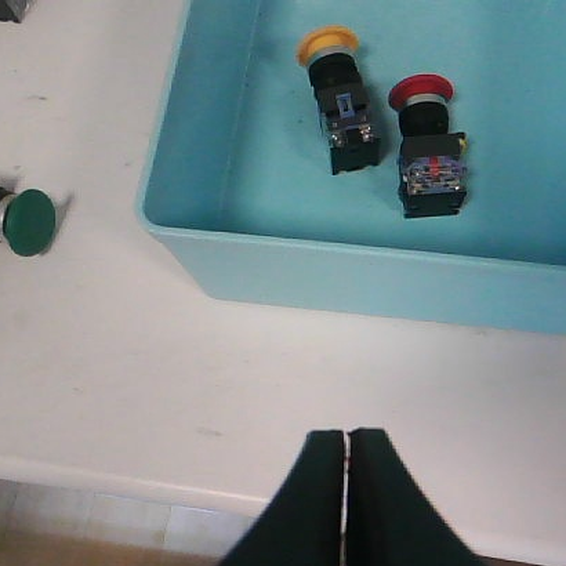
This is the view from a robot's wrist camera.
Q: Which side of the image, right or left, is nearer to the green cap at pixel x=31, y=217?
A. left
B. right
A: A.
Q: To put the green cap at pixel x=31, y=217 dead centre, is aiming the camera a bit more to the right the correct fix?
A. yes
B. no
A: B.
